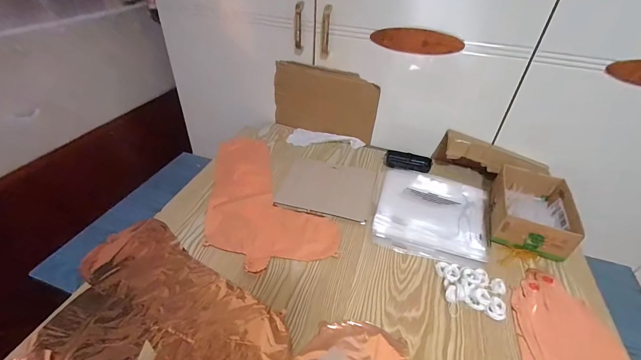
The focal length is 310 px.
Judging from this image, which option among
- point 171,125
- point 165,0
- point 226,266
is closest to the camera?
point 226,266

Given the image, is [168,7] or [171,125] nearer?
[168,7]

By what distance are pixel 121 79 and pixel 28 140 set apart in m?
0.335

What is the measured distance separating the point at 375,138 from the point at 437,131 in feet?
0.545

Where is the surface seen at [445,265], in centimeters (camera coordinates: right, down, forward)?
(21.5, 14.7, 54.0)

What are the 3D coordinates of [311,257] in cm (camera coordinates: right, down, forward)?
(-1.6, 13.8, 55.3)

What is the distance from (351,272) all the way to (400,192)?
0.782ft

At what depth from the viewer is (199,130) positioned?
105.3cm

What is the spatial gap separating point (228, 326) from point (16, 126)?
745 millimetres

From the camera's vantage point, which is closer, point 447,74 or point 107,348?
point 107,348

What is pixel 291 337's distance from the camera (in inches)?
17.33

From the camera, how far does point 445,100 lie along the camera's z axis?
2.585 ft

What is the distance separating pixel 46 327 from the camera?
42.9 cm

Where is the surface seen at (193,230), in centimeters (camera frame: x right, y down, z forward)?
(-23.9, 9.5, 58.6)

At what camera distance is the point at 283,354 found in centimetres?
42.3

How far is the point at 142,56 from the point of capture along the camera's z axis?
1.056 m

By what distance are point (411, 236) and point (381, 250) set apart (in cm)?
7.1

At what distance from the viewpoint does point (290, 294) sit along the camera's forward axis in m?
0.493

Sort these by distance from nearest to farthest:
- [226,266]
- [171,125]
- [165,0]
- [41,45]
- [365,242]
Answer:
[226,266], [365,242], [41,45], [165,0], [171,125]

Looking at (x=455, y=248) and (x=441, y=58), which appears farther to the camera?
(x=441, y=58)

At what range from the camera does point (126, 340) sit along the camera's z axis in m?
0.423

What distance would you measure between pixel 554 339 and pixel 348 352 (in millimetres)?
307

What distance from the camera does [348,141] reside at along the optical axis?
0.851m
